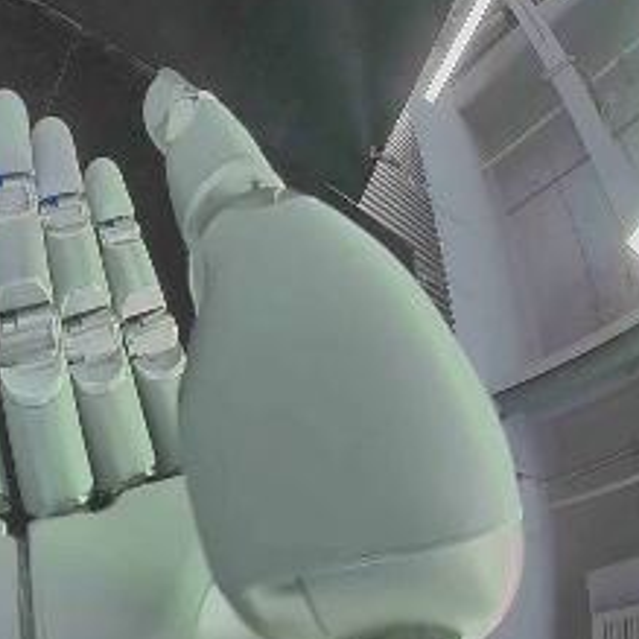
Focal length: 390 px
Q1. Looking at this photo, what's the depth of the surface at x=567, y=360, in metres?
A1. about 1.751 metres

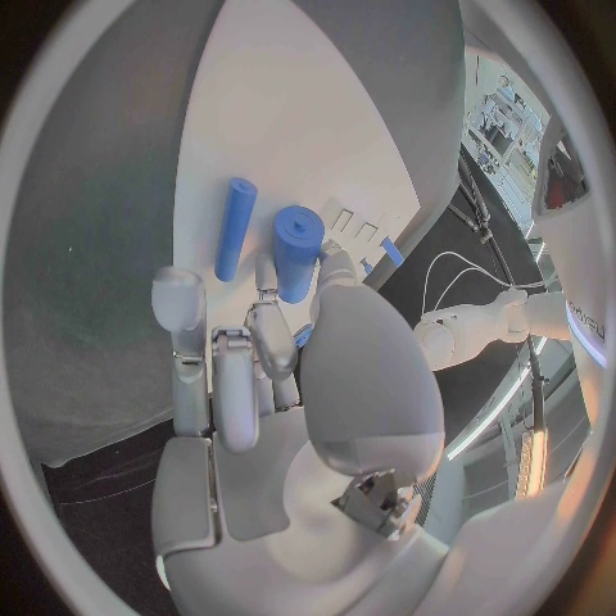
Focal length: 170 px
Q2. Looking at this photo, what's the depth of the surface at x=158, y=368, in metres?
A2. about 0.145 metres

